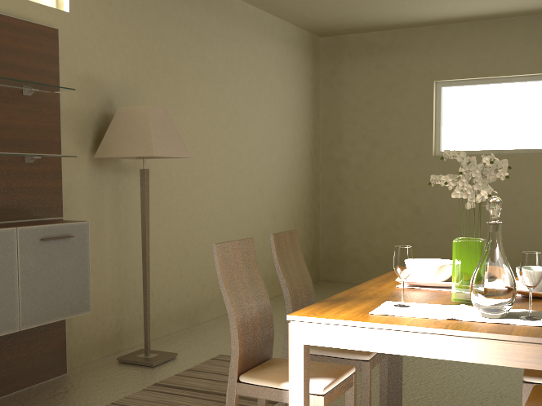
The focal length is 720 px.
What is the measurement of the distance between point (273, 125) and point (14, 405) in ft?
14.7

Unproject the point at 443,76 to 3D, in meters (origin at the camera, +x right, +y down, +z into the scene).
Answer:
(1.93, -1.42, 8.36)

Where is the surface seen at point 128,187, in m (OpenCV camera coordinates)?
(-1.07, -0.11, 5.38)

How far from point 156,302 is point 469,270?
11.0 ft

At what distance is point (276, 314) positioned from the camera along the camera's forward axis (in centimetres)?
686

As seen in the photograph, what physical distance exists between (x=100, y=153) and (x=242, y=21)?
274cm

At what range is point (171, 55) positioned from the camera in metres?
5.92

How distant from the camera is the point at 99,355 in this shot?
5074mm

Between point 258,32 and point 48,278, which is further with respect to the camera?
point 258,32

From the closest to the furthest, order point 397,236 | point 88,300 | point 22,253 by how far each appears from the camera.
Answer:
1. point 22,253
2. point 88,300
3. point 397,236

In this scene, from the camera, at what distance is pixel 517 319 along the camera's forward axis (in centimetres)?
256

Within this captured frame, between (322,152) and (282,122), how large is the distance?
3.85 feet

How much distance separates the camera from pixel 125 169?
17.5ft

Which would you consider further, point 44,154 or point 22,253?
point 44,154

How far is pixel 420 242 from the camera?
8.52m

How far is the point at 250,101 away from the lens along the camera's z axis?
7228 mm

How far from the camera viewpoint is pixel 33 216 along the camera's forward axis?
14.5ft

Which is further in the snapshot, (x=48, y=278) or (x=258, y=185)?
(x=258, y=185)

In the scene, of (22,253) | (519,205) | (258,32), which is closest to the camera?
(22,253)

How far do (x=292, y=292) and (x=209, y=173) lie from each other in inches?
122

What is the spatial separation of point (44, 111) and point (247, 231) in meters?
3.08

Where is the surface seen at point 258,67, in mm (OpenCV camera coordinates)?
(-132, -1371, 7393)

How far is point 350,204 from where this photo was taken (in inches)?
349
